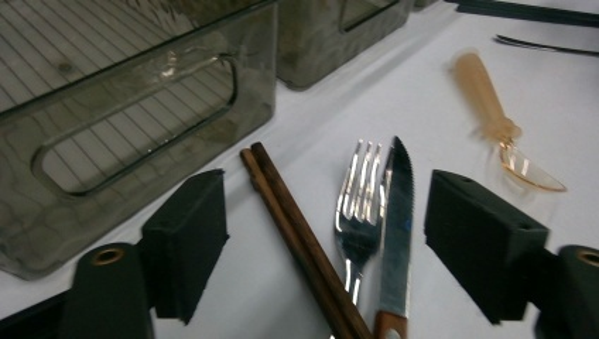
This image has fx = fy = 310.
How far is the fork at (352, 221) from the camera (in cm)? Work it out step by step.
True span ≈ 2.4 cm
Edge pixels: (334, 220), (381, 224)
Span in the image = √((381 - 334)² + (224 - 220)²) = 47 px
Depth = focal length × true span / span in the image = 310 × 2.4 / 47 = 15.8 cm
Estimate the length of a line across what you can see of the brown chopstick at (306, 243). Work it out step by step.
True span ≈ 1.3 cm
Edge pixels: (291, 252), (316, 238)
Span in the image = √((316 - 291)² + (252 - 238)²) = 29 px
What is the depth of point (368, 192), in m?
0.169
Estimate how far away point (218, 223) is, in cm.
9.1
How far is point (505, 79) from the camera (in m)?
0.244
